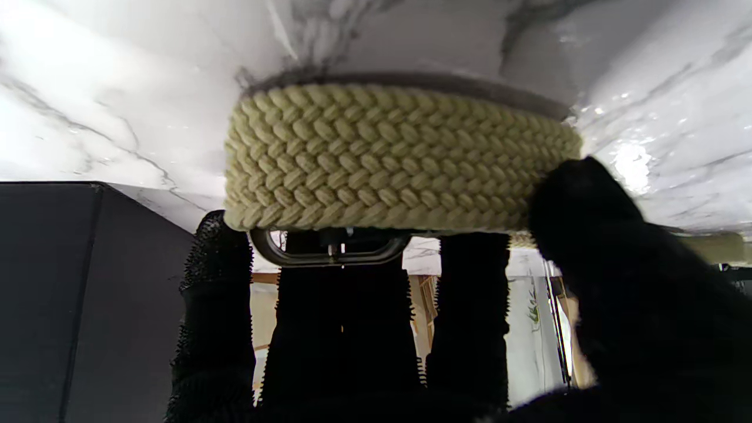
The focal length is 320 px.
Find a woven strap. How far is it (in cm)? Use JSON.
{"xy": [364, 156], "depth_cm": 7.2}
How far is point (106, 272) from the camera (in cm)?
13.3
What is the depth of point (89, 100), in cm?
8.2
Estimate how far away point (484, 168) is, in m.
0.077
